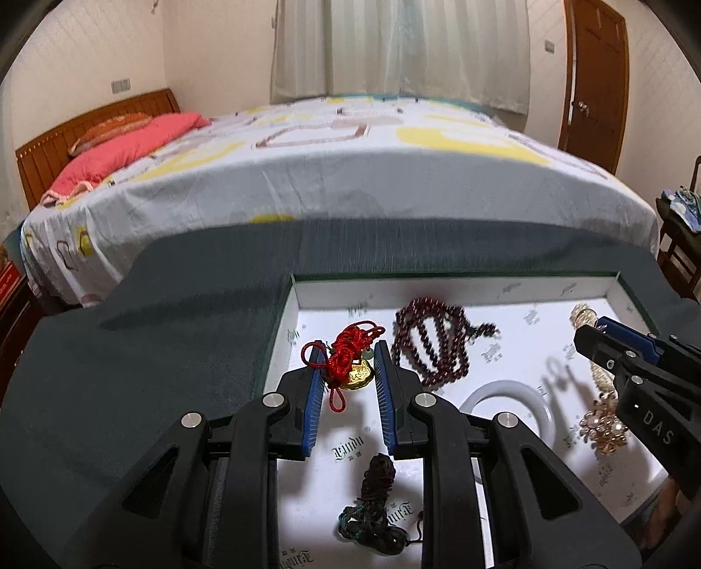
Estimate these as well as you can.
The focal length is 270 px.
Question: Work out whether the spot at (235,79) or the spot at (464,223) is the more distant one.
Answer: spot at (235,79)

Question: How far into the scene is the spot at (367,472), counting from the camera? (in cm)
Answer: 11.5

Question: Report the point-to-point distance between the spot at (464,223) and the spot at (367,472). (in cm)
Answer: 31.0

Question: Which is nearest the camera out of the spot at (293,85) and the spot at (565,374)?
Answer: spot at (565,374)

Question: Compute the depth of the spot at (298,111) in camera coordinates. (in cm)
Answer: 89.6

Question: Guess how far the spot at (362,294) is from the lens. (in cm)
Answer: 20.0

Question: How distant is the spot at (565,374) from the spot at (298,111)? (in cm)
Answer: 111.6

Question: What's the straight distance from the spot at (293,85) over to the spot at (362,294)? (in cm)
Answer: 168.6

